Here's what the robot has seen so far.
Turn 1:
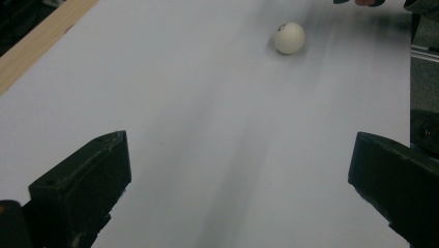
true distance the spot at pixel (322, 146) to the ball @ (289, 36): 0.145 metres
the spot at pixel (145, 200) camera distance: 0.236 metres
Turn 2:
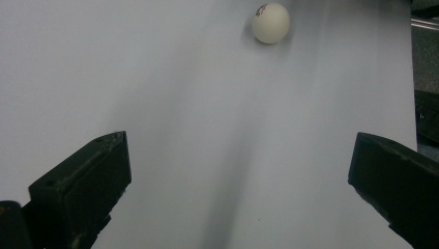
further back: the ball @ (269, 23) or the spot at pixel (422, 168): the ball @ (269, 23)
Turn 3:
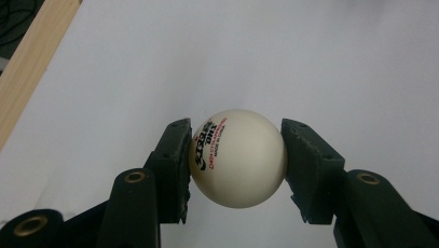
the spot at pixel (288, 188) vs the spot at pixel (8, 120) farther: the spot at pixel (8, 120)
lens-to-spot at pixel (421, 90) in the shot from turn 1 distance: 0.943 metres
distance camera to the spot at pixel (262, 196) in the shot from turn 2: 0.200 metres
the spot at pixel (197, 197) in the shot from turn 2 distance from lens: 0.201 metres
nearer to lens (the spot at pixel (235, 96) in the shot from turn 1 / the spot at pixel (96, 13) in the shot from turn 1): the spot at pixel (235, 96) in the shot from turn 1
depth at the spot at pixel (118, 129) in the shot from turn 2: 0.227 metres
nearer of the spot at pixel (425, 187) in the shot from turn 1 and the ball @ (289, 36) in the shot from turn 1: the spot at pixel (425, 187) in the shot from turn 1
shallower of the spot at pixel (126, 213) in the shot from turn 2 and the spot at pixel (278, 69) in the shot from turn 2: the spot at pixel (126, 213) in the shot from turn 2
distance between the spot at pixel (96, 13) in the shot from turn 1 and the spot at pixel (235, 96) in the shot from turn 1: 0.308 metres
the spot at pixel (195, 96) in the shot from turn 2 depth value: 0.239 metres
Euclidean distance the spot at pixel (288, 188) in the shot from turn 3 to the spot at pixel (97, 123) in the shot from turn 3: 0.254 metres
